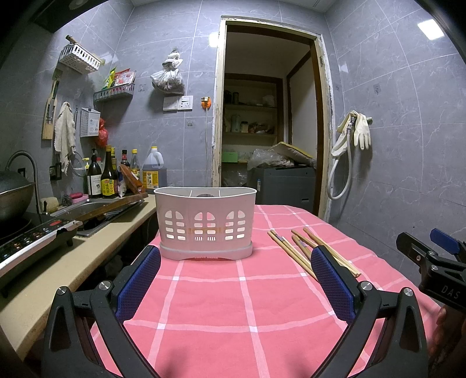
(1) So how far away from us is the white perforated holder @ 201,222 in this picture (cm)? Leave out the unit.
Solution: 30.0
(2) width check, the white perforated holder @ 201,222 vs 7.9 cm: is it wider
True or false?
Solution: True
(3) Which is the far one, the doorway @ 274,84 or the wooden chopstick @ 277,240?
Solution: doorway
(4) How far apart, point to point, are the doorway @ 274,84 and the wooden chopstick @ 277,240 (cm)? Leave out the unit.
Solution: 238.1
